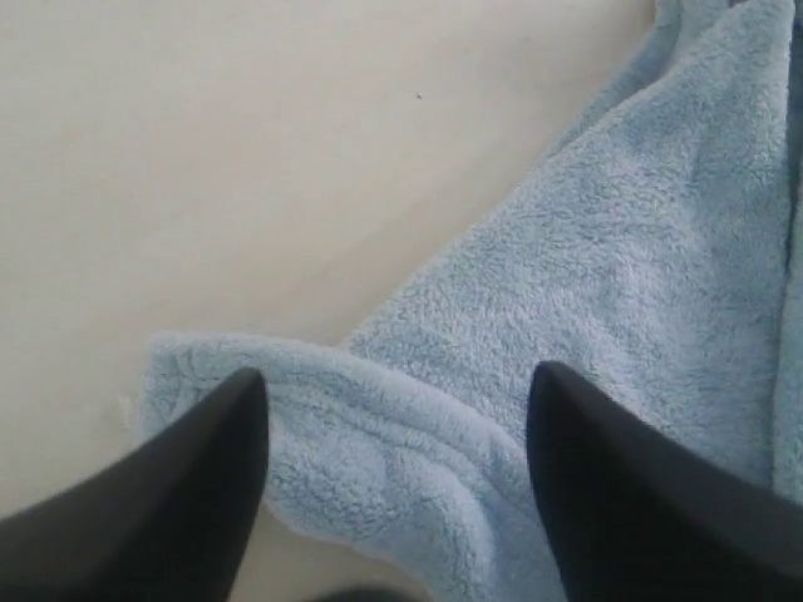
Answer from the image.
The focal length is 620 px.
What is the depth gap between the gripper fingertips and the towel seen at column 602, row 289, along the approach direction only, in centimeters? About 13.5 cm.
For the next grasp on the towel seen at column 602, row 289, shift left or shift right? Right.
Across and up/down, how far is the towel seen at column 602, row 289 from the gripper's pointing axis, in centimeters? Right by 8.2 cm, down by 2.3 cm.
